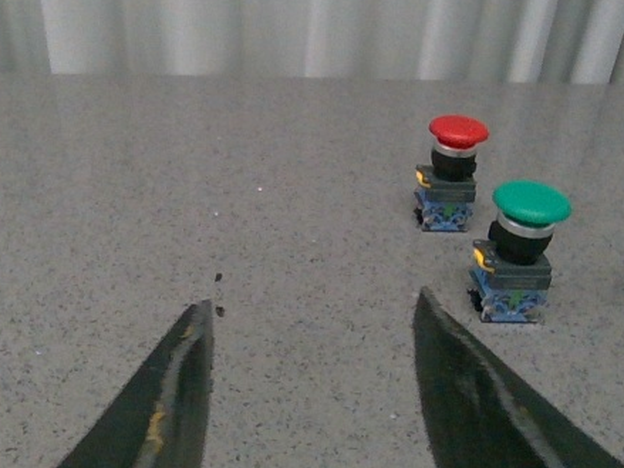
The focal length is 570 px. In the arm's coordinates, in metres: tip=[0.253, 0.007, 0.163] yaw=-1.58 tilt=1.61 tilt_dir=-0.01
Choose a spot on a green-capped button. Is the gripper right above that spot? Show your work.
Green-capped button: at (520, 251)
Where the gripper would land: below the image
Gap right in the image ≈ 0.134 m
Gap up in the image ≈ 0.168 m
Image right, in the arm's axes = (cos(yaw), sin(yaw)) = (cos(-1.58), sin(-1.58)) = (-0.009, -1.000)
Image up, in the arm's axes = (-sin(yaw), cos(yaw)) = (1.000, -0.009)
Move = gap right × image right + gap up × image up = 0.134 × (-0.009, -1.000) + 0.168 × (1.000, -0.009) = (0.167, -0.136) m
New position = tip + move = (0.253, 0.007) + (0.167, -0.136) = (0.420, -0.129) m
Length of the move = √(0.167² + (-0.136)²) = 0.215 m
Lined up (within 0.02 m)? 0.215 ≥ 0.02, so no
